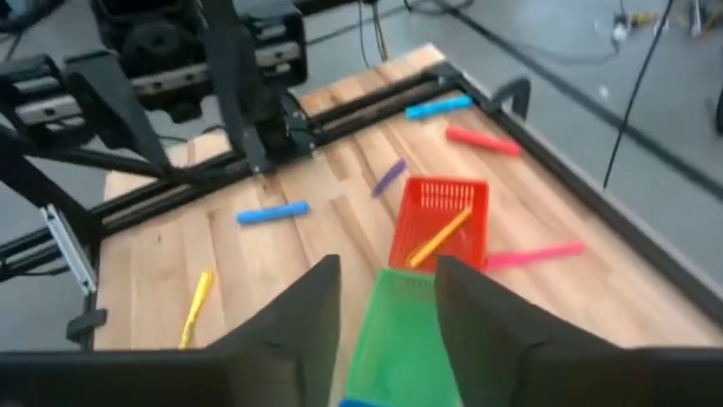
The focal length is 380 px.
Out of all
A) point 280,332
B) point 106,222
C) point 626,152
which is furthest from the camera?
point 626,152

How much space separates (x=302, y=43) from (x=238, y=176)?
1.555ft

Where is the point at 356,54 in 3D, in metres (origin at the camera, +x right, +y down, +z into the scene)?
(-0.033, -0.975, 2.511)

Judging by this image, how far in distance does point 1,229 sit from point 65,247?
2064 millimetres

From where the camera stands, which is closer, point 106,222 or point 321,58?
point 106,222

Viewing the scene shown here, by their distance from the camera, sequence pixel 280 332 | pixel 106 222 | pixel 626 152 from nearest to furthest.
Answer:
1. pixel 280 332
2. pixel 106 222
3. pixel 626 152

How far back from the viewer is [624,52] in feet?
6.781

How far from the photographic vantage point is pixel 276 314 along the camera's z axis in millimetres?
69

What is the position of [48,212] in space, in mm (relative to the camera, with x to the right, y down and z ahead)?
(-496, 15, 589)

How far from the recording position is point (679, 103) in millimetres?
1772

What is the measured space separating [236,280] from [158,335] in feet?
0.427

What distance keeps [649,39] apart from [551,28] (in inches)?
19.84

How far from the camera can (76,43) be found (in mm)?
3499

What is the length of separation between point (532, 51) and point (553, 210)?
2022mm

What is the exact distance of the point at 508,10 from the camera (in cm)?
255.6

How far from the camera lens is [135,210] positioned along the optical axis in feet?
2.250

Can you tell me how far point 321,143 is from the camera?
71.9 cm

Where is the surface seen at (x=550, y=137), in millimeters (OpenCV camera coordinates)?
(875, -306, 1786)

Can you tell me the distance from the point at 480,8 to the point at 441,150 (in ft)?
7.975

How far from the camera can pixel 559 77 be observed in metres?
2.035

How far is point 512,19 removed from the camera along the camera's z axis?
2477 mm

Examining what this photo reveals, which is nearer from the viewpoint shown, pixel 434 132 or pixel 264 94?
pixel 264 94

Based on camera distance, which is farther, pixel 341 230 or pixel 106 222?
pixel 106 222
